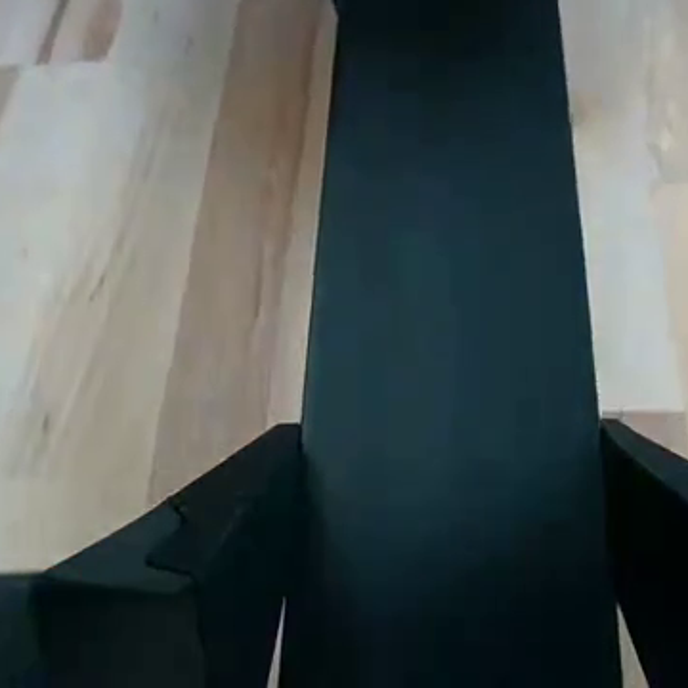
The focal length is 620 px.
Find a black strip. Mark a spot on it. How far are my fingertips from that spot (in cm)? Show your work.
Where the fingertips would meet: pixel (448, 451), depth ≈ 10.9 cm
Black strip: pixel (453, 599), depth ≈ 8.0 cm
Ahead = object depth - fingertip depth = 8.0 - 10.9 = -2.9 cm
Right of the fingertips ≈ -0.2 cm
Down from the fingertips ≈ 1.4 cm
Total distance = √(ahead² + right² + down²) = √((-2.9)² + (-0.2)² + 1.4²) = 3.2 cm
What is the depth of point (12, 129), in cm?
20.6
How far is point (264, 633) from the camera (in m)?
0.080
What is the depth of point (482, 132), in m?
0.120
